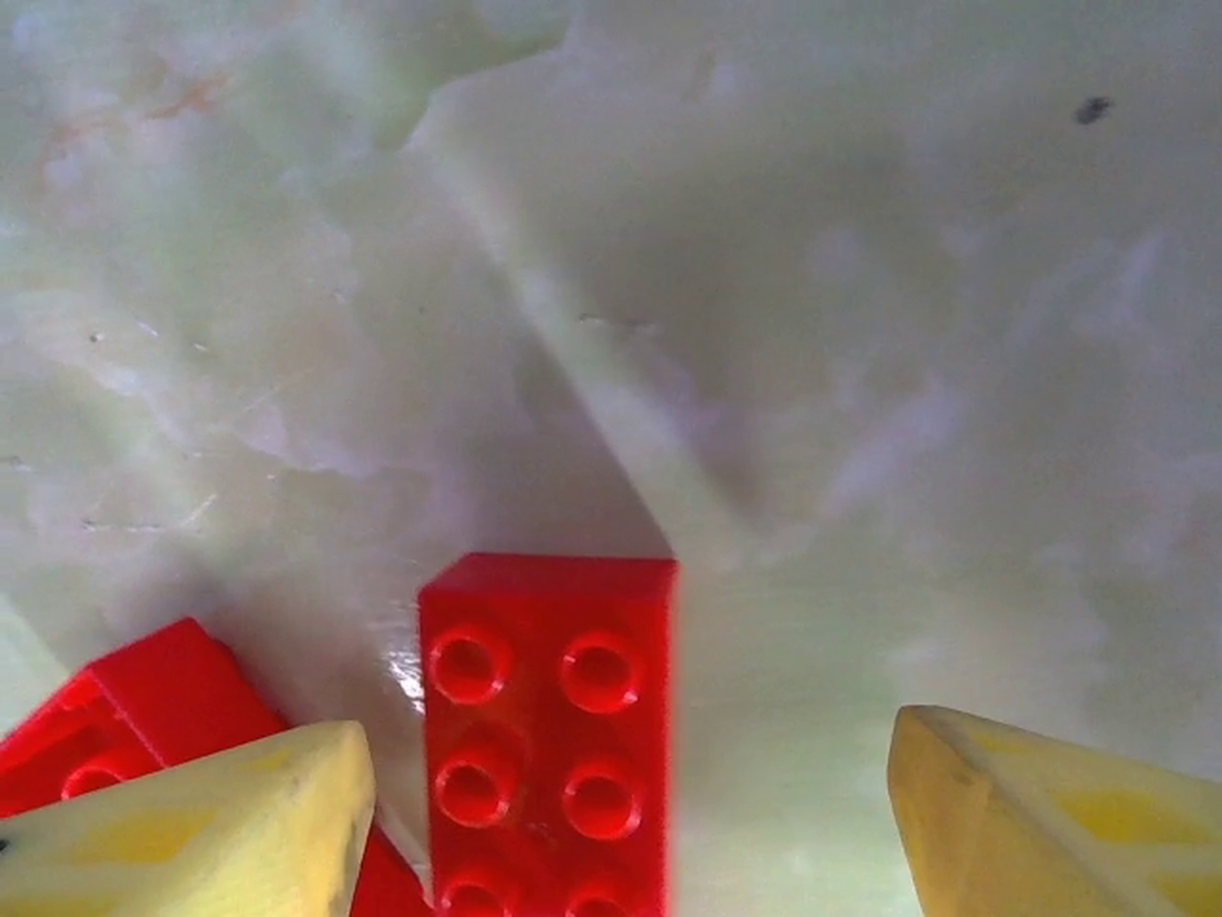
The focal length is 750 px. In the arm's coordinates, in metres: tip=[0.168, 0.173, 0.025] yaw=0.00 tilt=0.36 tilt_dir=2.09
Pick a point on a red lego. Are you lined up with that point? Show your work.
Red lego: at (545, 650)
Going straight down, the gripper lands at: (630, 751)
Error right in the image ~ -0.010 m
Error up in the image ~ 0.014 m
Image right, in the arm's axes = (cos(yaw), sin(yaw)) = (cos(0.00), sin(0.00)) = (1.000, 0.000)
Image up, in the arm's axes = (-sin(yaw), cos(yaw)) = (0.000, 1.000)
Move = error right * image right + error up * image up = -0.010 * (1.000, 0.000) + 0.014 * (0.000, 1.000) = (-0.010, 0.014) m
New position = tip + move = (0.168, 0.173) + (-0.010, 0.014) = (0.158, 0.187) m
Length of the move = sqrt((-0.010)**2 + 0.014**2) = 0.017 m
Lined up (within 0.02 m)? 0.017 < 0.02, so yes
